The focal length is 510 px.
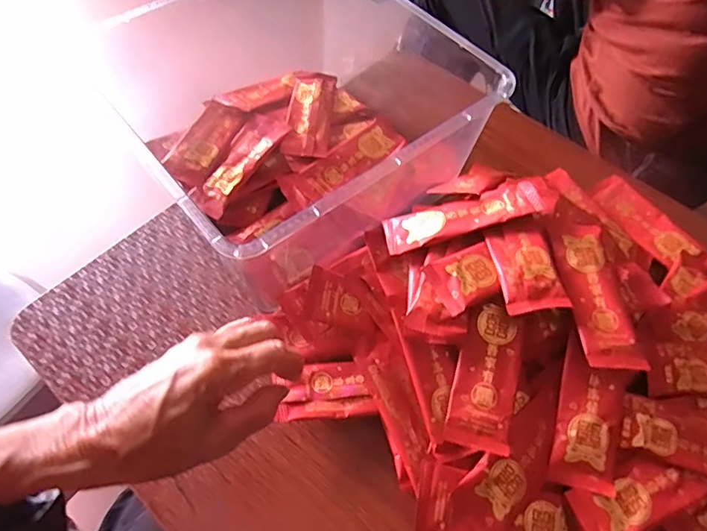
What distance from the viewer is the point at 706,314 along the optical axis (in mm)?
464

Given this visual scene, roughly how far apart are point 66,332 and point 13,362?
336 millimetres

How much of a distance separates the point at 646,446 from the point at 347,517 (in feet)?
0.77

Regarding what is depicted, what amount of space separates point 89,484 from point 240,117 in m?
0.40

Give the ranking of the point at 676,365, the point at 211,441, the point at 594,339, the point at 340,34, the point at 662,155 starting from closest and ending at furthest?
the point at 211,441
the point at 594,339
the point at 676,365
the point at 340,34
the point at 662,155

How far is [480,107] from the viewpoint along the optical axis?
427 millimetres

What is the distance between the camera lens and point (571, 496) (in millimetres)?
383

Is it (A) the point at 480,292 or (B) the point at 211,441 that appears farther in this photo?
(A) the point at 480,292

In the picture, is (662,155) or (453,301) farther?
(662,155)

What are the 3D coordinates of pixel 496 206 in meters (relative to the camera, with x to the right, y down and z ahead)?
(0.125, -0.052, 0.449)

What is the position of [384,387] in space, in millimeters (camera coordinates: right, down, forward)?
(25, 98, 412)

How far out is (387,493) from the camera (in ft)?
1.28

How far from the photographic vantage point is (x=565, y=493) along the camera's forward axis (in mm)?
386

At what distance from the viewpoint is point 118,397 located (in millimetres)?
291

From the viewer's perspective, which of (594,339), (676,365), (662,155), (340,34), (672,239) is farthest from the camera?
(662,155)

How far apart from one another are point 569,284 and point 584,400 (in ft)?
0.30

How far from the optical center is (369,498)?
0.39m

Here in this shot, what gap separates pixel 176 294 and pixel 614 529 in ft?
1.34

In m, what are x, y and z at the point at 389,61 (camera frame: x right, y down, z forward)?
(0.045, -0.256, 0.643)

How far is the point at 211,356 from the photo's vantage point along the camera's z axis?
0.29 m

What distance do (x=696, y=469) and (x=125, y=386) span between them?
16.08 inches

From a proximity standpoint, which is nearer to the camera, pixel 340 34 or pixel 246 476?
pixel 246 476

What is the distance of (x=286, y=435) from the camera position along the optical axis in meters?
0.42
